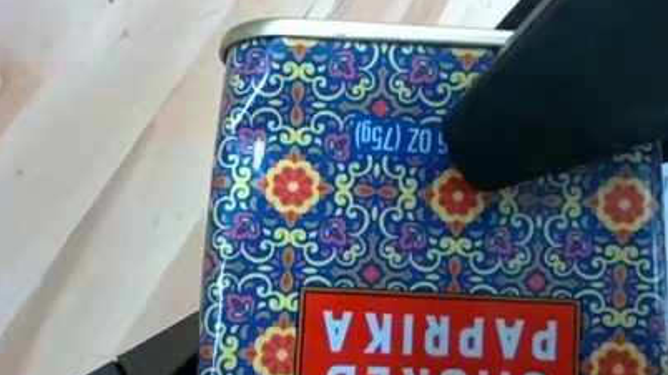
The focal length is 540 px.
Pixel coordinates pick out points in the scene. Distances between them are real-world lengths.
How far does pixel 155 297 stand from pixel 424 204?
0.225m

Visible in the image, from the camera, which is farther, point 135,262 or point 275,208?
point 135,262

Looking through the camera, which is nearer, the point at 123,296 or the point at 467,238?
the point at 467,238

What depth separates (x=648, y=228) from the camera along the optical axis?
0.066 meters

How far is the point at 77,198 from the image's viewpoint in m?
0.239

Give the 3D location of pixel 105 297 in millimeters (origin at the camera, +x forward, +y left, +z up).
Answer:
(248, 104, -51)

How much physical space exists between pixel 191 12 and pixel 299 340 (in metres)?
0.234

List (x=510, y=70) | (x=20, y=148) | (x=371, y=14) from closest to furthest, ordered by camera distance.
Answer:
(x=510, y=70)
(x=20, y=148)
(x=371, y=14)

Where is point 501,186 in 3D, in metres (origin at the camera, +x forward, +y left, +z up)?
(0.065, -0.020, 0.000)

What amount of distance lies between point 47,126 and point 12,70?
0.96 inches

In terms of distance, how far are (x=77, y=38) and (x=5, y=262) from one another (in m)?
0.098

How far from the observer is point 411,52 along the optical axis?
69 millimetres

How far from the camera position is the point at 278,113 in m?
0.068

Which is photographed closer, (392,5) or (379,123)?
(379,123)

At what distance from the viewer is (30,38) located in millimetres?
226

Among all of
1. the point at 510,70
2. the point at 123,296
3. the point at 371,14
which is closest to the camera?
the point at 510,70

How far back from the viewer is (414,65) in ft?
0.227

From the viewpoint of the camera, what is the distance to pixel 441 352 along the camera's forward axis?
0.065m

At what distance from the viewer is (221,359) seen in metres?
0.066

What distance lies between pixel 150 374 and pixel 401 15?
12.63 inches

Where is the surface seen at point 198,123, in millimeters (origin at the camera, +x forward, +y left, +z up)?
(272, 66, 31)

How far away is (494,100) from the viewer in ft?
0.201

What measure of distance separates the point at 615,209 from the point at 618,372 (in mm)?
21
